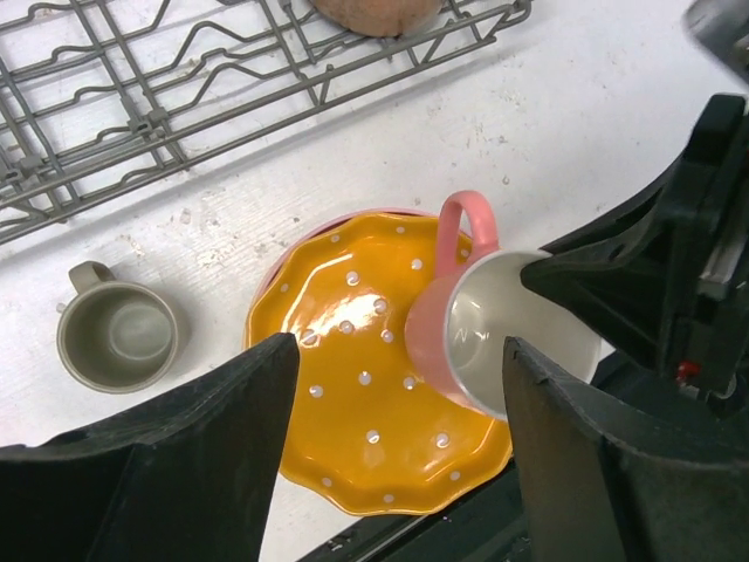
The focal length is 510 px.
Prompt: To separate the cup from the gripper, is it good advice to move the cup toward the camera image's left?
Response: Yes.

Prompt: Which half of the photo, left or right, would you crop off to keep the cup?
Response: Right.

